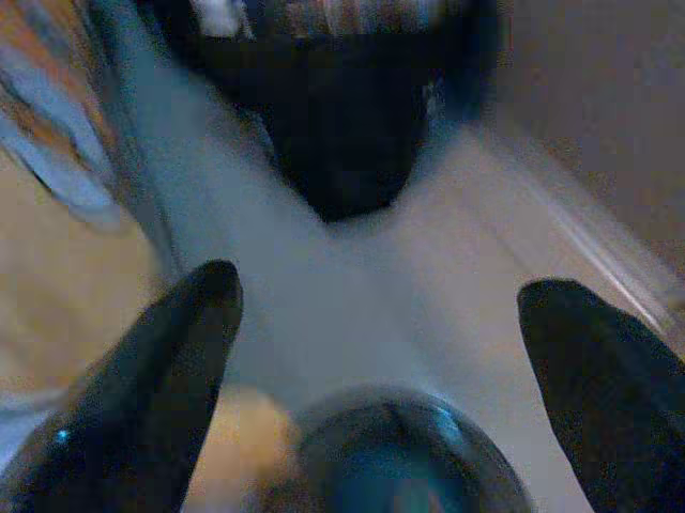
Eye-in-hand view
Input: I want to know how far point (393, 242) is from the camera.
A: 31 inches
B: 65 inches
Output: A
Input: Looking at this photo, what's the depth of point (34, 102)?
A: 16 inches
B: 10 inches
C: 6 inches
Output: A
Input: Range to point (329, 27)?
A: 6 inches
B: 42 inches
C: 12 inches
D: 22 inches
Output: D
